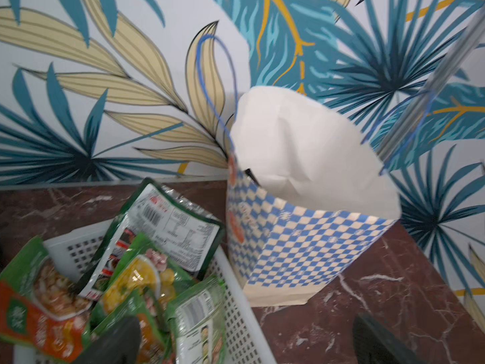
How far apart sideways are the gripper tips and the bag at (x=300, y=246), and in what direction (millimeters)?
Just about 74 millimeters to the right.
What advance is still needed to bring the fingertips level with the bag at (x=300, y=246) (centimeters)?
Approximately 17.7 centimeters.
